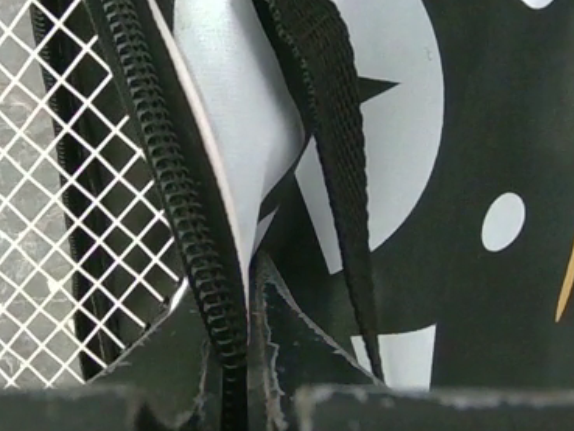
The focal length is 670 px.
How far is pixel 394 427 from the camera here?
3.4 centimetres

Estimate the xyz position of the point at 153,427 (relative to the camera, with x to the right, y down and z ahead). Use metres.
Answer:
(-0.008, 0.013, 0.040)

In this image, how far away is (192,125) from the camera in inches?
4.18

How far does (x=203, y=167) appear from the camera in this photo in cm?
10.6

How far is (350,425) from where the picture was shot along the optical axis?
1.33 inches

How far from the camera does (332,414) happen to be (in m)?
0.034

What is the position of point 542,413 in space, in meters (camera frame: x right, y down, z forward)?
(0.013, 0.010, 0.035)

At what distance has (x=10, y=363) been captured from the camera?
383mm

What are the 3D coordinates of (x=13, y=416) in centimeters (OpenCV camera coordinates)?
(-1.4, 1.0, 3.3)

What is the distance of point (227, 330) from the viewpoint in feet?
0.317

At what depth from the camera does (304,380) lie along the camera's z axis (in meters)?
0.081

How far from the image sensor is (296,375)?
8.2 centimetres
